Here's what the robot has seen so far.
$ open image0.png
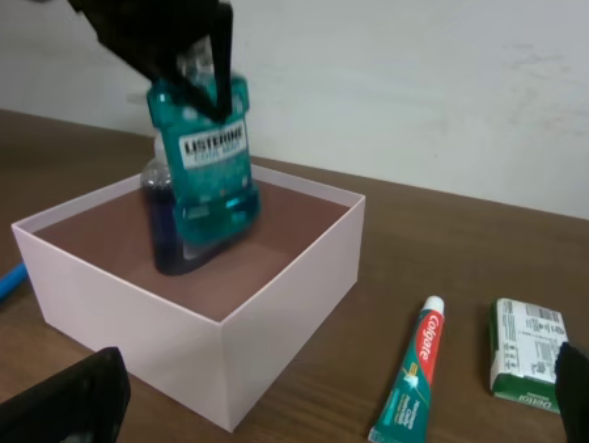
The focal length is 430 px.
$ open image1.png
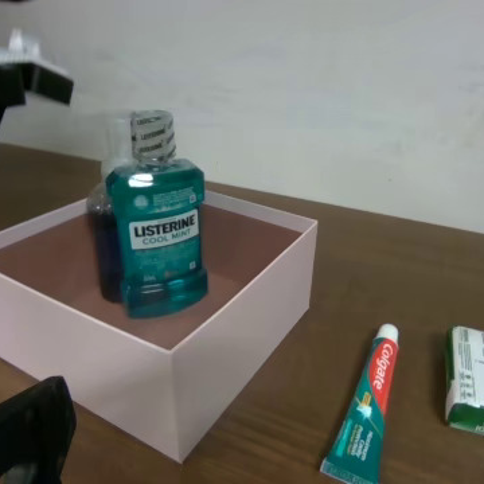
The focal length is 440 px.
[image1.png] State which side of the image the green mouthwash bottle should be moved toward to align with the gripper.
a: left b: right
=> b: right
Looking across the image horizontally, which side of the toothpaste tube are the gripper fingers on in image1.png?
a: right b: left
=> b: left
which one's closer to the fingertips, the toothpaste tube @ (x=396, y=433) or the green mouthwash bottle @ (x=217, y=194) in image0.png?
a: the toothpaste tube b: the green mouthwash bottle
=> a: the toothpaste tube
